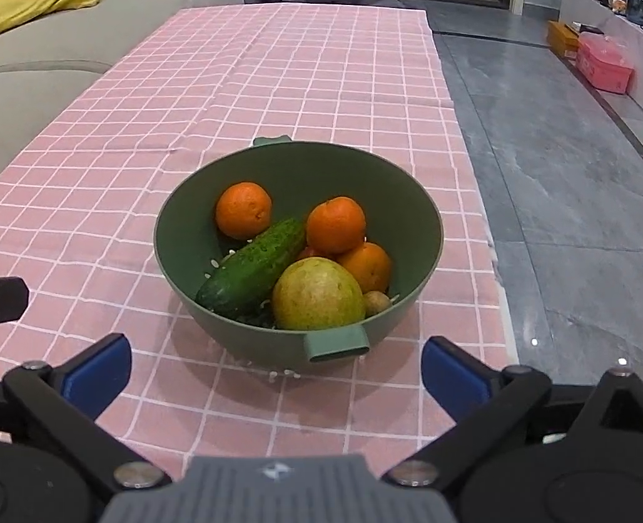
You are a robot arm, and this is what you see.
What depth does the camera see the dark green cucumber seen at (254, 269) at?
About 30.4 cm.

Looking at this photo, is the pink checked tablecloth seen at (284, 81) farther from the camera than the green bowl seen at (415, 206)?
Yes.

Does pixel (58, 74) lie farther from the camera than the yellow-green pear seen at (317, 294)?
Yes.

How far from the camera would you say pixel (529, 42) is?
About 207.9 cm.

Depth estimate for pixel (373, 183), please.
About 37.1 cm.

